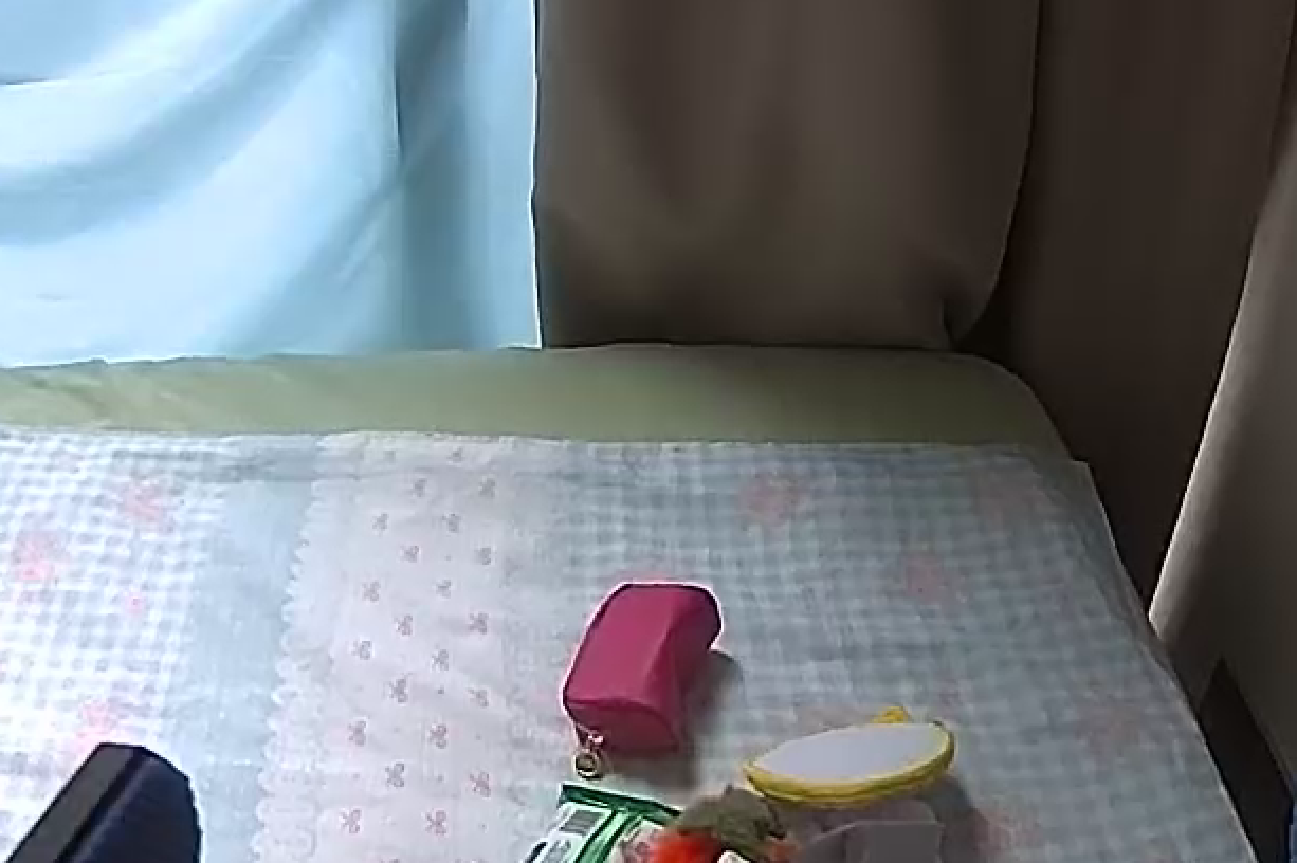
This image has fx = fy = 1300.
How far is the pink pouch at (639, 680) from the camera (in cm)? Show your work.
Real span ~ 11.5 cm
Opposite edges: (603, 762), (683, 582)
Apparent span = sqrt((683 - 603)**2 + (762 - 582)**2) = 197 px
Distance = focal length * real span / apparent span = 1300 * 11.5 / 197 = 75.9 cm
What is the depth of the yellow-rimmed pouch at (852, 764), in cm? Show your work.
Real span ~ 11.2 cm
Opposite edges: (747, 788), (956, 742)
Apparent span = sqrt((956 - 747)**2 + (788 - 742)**2) = 214 px
Distance = focal length * real span / apparent span = 1300 * 11.2 / 214 = 68.0 cm
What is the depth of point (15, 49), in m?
1.054
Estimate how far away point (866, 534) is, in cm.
87.0
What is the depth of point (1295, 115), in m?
0.899
